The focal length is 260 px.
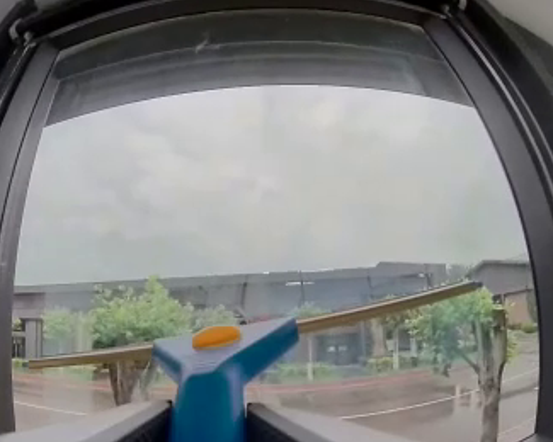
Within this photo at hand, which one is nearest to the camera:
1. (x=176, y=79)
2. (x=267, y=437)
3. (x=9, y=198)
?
(x=267, y=437)

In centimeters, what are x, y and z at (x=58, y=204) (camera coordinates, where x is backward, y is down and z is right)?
(-31.2, -4.2, -32.8)

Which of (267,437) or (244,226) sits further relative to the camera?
(244,226)

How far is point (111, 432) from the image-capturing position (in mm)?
45

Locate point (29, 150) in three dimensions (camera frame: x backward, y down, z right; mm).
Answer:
(-315, -147, -398)

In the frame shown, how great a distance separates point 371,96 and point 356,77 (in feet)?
0.141

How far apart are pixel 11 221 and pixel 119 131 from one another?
0.223 metres

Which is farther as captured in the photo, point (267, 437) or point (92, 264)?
point (92, 264)

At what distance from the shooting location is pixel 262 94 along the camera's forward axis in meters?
0.399

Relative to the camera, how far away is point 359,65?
1.437ft

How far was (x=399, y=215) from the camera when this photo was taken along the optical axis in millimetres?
360

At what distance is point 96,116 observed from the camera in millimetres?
367

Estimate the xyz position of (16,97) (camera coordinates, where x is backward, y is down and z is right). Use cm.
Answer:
(-27.8, -23.3, -39.3)

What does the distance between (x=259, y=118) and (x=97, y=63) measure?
34.3 cm

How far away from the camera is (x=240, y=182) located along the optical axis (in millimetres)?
349

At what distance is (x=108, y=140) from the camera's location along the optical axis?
0.354 metres

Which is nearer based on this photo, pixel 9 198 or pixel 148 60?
pixel 9 198

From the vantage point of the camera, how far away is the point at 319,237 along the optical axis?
1.126 feet

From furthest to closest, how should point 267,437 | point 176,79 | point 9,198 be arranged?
point 176,79
point 9,198
point 267,437

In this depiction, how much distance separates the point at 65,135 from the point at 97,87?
0.108 metres

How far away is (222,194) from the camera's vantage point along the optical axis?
0.342 metres

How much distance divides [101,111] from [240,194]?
0.290 metres

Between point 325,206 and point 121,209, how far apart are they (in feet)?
0.921
